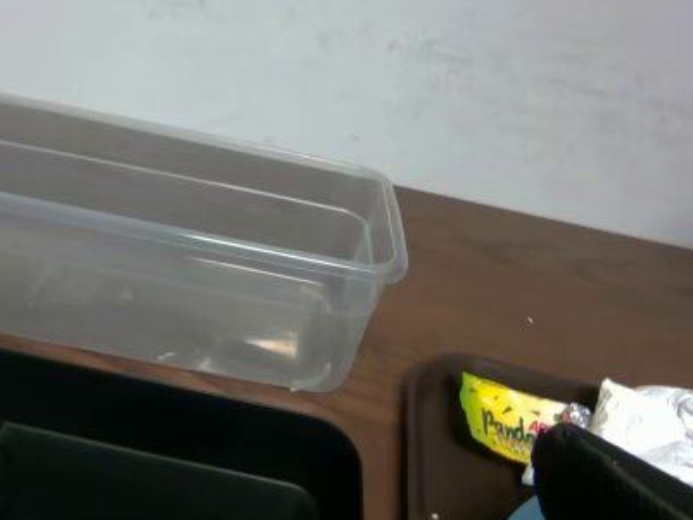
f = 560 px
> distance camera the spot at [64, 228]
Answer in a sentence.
Relative to the camera, the spot at [64, 228] sits at a depth of 26.3 centimetres.
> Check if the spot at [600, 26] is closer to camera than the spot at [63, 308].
Nope.
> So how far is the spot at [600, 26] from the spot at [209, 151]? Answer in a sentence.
The distance of the spot at [600, 26] from the spot at [209, 151] is about 39.7 centimetres.
